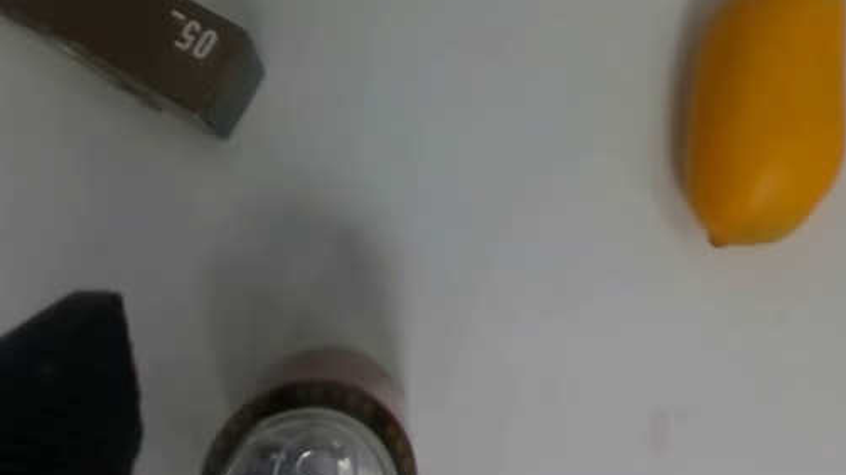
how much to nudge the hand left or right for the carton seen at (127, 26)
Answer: left: 13.7 centimeters
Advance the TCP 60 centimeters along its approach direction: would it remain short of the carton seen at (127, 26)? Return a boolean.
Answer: false
